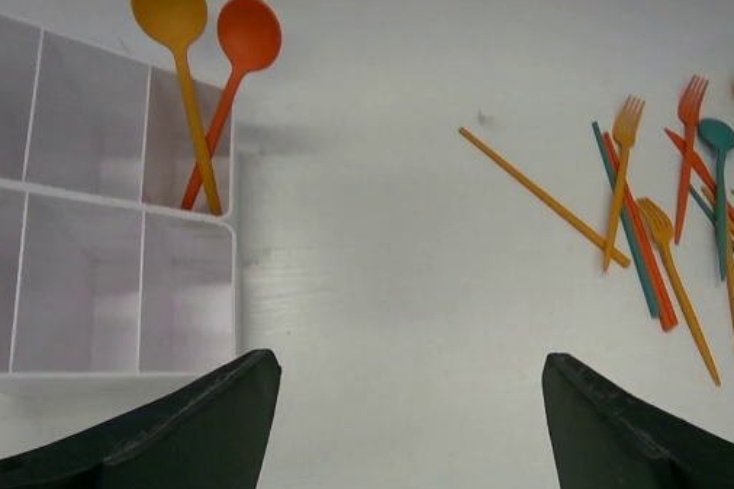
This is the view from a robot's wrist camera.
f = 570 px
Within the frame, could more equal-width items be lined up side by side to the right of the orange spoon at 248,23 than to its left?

Yes.

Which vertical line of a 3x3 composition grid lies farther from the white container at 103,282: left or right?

Right.

